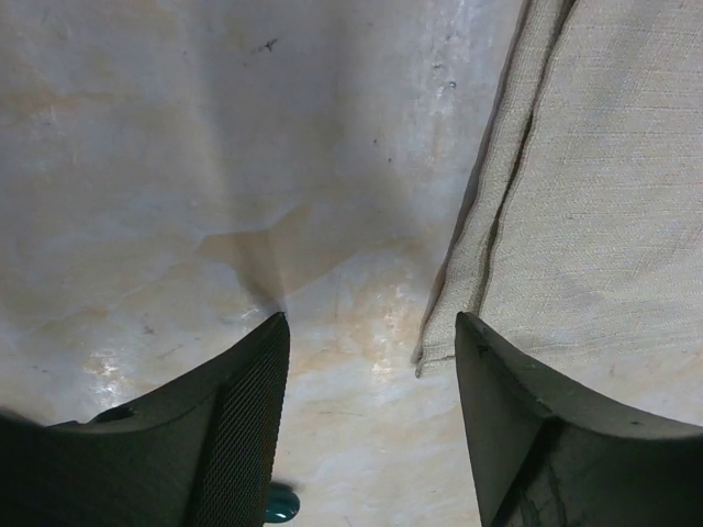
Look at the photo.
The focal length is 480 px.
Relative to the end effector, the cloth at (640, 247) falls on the right.
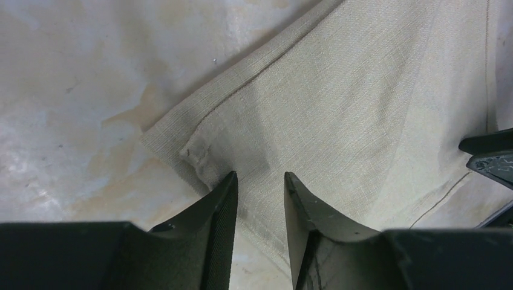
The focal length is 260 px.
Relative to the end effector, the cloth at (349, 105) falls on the right.
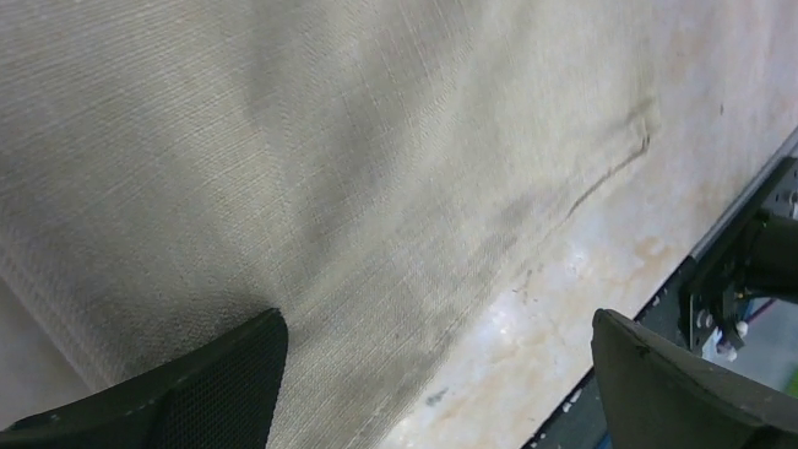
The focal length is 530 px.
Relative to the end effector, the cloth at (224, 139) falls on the left.
